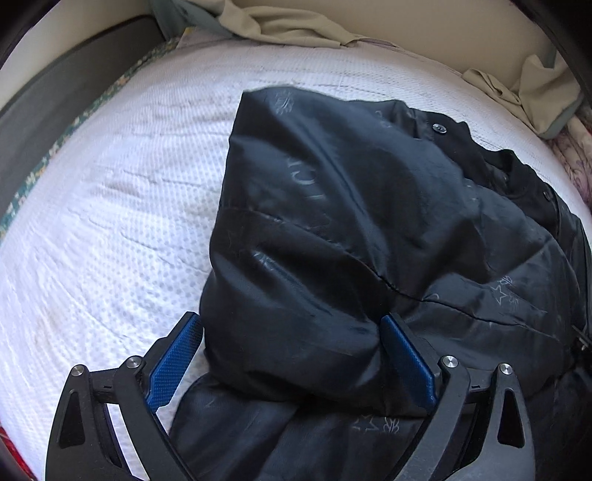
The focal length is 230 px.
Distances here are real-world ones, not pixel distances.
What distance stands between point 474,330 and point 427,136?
164 mm

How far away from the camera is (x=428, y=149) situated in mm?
113

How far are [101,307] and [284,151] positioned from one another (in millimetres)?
172

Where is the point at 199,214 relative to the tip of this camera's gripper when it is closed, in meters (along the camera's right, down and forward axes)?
(-0.071, -0.064, 0.036)

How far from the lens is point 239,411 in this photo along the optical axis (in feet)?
0.28

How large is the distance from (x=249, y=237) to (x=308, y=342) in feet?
0.16

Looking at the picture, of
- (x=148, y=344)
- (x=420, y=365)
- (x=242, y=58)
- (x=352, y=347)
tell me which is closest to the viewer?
(x=420, y=365)

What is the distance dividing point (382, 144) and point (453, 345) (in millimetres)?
115

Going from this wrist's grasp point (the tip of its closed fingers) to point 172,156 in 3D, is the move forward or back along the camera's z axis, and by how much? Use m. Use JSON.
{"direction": "forward", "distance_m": 0.072}

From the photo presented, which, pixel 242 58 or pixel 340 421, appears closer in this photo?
pixel 340 421

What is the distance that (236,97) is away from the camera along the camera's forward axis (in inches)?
9.74

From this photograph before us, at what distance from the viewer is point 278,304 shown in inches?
3.42

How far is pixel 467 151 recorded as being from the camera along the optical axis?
0.15m

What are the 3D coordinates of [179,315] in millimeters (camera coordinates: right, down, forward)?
(-70, 40, 128)

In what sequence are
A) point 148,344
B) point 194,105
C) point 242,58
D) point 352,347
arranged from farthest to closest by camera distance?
point 242,58 → point 194,105 → point 148,344 → point 352,347

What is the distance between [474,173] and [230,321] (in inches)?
8.68

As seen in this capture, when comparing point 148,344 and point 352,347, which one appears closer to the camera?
point 352,347

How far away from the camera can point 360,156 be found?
0.348 feet

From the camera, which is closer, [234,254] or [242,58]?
[234,254]

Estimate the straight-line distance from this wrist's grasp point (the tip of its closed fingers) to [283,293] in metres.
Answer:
0.05

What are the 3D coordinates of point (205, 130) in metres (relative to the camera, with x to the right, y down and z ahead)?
(-0.096, -0.137, 0.219)

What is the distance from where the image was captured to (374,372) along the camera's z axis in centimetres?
8.5

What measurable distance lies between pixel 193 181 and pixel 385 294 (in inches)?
6.95

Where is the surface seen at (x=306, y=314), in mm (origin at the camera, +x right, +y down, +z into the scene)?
(6, 25, 87)

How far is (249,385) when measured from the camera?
3.36 inches

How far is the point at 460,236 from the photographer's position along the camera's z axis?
0.10 meters

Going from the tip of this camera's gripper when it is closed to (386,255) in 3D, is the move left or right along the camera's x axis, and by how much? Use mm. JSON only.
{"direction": "right", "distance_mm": 46}
